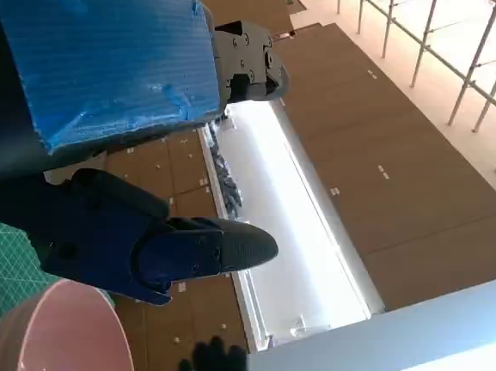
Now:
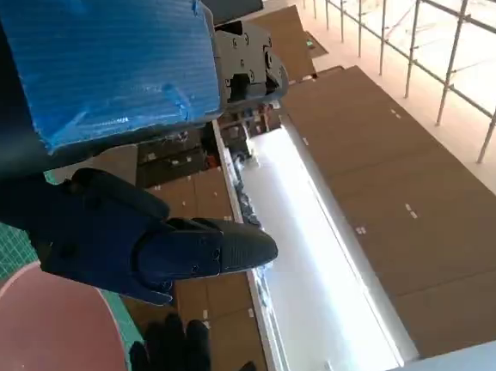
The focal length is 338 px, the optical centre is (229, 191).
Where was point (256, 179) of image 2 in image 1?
[232, 141]
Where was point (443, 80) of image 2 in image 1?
[420, 40]
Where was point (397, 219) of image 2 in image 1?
[370, 180]
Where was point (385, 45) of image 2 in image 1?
[364, 1]
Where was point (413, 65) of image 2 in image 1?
[392, 24]
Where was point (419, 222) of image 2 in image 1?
[391, 183]
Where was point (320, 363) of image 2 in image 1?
[293, 318]
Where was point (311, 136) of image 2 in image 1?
[288, 97]
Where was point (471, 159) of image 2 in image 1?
[442, 121]
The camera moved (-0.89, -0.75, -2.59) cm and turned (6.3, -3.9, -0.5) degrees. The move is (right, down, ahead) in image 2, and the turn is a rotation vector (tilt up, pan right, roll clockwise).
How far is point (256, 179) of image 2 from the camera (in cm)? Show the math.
Same point in image 1: (232, 141)
Lens distortion: small
With the camera's turn undone = (232, 141) rotated by (-6.3, 3.9, 0.5) degrees = (255, 179)
Parallax in x = 255 - 256 = -1 px, too small to triangulate
Estimated depth ~ 310.3 cm
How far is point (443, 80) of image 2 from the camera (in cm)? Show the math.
Same point in image 1: (420, 40)
Lens distortion: small
With the camera's turn undone = (420, 40) rotated by (-6.3, 3.9, 0.5) degrees = (444, 79)
Parallax in x = 444 - 443 = 1 px, too small to triangulate
Estimated depth ~ 319.6 cm
